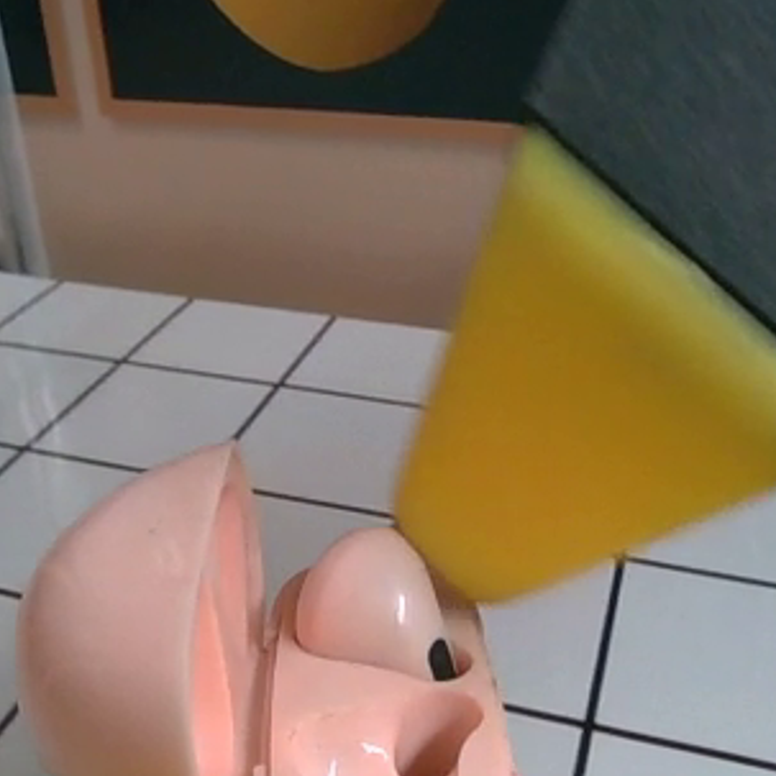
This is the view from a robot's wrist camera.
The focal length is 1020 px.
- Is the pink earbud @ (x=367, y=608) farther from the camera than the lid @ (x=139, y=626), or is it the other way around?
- The pink earbud.
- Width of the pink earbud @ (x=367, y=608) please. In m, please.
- 0.012 meters.
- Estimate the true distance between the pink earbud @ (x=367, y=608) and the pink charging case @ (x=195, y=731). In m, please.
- 0.027 meters.
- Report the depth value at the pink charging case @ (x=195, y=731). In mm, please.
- 67 millimeters.
